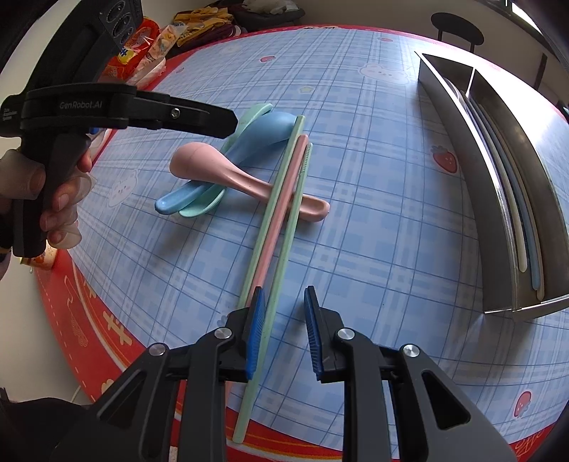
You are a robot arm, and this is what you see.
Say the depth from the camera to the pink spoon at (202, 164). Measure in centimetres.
about 15.2 cm
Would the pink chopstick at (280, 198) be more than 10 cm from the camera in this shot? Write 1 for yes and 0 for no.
1
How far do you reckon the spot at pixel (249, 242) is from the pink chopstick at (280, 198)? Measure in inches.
about 1.5 in
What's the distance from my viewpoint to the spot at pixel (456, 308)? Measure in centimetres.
about 10.3 cm
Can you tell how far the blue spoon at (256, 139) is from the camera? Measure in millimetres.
about 166 mm
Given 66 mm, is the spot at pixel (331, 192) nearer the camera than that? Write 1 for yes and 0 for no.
0
